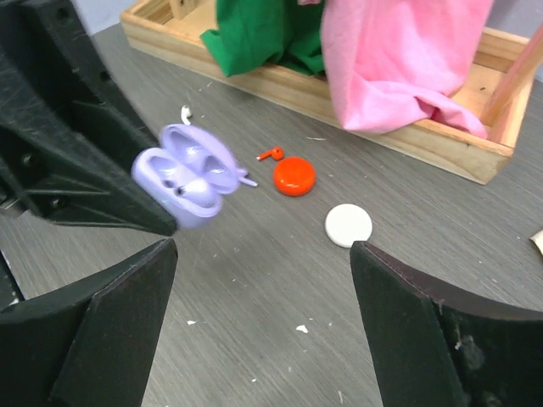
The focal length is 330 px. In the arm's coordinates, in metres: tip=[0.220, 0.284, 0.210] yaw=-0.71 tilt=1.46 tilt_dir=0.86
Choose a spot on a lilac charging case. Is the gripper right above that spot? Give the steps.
Lilac charging case: pixel (187, 174)
Spot straight below the gripper: (268, 341)
Error right in the image ≈ -0.039 m
Error up in the image ≈ 0.042 m
Image right, in the arm's axes = (cos(yaw), sin(yaw)) = (cos(-0.71), sin(-0.71)) = (0.758, -0.652)
Image up, in the arm's axes = (-sin(yaw), cos(yaw)) = (0.652, 0.758)
Move = error right × image right + error up × image up = -0.039 × (0.758, -0.652) + 0.042 × (0.652, 0.758) = (-0.002, 0.057) m
Target = tip + move = (0.220, 0.284) + (-0.002, 0.057) = (0.218, 0.341) m
Length of the move = √((-0.002)² + 0.057²) = 0.057 m
Lined up (within 0.02 m)? 0.057 ≥ 0.02, so no
